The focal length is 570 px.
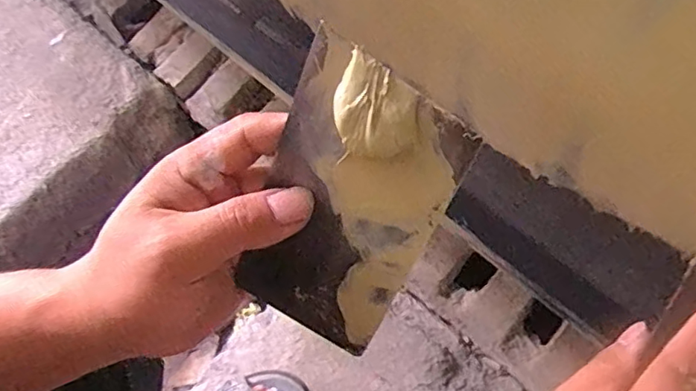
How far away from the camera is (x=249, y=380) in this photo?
730mm

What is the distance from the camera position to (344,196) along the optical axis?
0.784 feet

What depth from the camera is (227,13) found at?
716mm

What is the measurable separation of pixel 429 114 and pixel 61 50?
36.73 inches

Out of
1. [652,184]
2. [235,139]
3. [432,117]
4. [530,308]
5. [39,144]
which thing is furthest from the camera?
[39,144]

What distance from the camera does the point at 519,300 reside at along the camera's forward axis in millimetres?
798

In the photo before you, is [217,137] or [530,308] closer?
[217,137]

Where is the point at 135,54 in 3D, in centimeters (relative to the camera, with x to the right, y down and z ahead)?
(-39.0, -25.9, 104.9)

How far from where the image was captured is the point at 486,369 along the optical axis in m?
0.774

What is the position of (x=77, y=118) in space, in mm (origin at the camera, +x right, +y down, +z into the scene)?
(-448, -128, 944)

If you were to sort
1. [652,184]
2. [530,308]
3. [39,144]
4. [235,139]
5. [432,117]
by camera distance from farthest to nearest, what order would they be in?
[39,144], [530,308], [652,184], [235,139], [432,117]

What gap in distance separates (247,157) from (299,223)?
0.121 feet

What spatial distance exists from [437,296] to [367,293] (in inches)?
23.41

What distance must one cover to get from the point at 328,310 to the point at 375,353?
1.698ft

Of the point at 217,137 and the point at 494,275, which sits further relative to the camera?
the point at 494,275

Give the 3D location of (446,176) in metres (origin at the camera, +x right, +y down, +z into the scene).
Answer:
(0.038, -0.007, 0.218)

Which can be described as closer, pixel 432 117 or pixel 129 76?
pixel 432 117

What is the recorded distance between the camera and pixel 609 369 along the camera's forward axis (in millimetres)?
301

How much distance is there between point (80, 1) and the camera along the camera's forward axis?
1.088 meters

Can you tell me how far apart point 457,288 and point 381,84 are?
2.201 ft

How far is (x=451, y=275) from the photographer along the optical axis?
836 mm

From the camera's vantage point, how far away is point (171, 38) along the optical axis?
103.0 cm

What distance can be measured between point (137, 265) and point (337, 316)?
94 millimetres
